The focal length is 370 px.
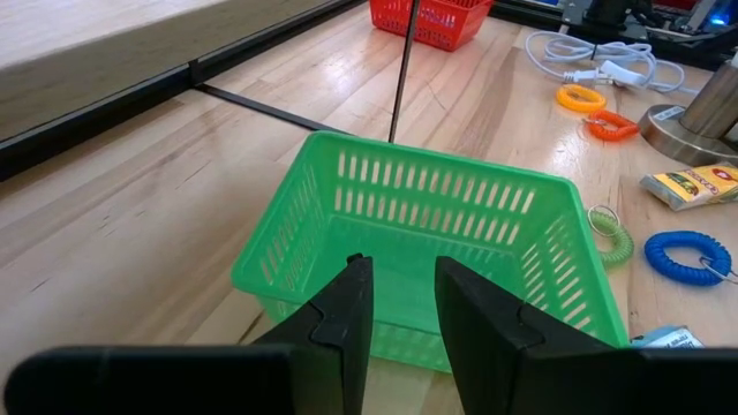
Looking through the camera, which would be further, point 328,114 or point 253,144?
point 328,114

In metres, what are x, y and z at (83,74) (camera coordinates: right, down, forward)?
(-0.061, -0.029, 0.079)

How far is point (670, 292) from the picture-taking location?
0.235 m

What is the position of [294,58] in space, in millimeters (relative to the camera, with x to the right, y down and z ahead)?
(-91, -180, 438)

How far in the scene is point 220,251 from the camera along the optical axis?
0.226m

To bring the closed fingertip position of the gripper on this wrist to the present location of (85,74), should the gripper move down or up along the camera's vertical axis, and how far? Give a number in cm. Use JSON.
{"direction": "up", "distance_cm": 4.8}

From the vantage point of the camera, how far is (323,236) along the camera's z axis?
9.40 inches

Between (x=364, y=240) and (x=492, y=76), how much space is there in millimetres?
314

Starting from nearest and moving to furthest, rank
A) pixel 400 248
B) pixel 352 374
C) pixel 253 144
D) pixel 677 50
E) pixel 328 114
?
pixel 352 374 → pixel 400 248 → pixel 253 144 → pixel 328 114 → pixel 677 50

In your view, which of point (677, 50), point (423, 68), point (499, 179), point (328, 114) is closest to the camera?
point (499, 179)

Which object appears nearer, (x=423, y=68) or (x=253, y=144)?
(x=253, y=144)

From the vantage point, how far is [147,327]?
0.187 metres

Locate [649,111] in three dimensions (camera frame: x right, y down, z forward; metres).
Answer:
(0.292, -0.105, 0.388)

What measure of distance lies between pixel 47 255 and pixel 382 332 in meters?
0.198

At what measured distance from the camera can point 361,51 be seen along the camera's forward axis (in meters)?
0.470

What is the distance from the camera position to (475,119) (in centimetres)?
37.1

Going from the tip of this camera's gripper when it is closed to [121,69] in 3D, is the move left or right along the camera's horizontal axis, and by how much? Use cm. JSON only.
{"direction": "left", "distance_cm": 6.8}

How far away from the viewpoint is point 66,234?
0.224 meters

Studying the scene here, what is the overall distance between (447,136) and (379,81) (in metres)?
0.121

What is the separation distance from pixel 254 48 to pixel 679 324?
1.522 feet

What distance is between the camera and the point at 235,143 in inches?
12.07

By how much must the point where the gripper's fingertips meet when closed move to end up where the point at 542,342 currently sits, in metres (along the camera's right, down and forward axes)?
(0.017, 0.002, -0.051)

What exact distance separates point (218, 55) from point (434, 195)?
30.0cm

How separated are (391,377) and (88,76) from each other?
0.542 ft

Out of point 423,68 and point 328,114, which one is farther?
point 423,68

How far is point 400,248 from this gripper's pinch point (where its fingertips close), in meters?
0.132

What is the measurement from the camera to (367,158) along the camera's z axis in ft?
0.726
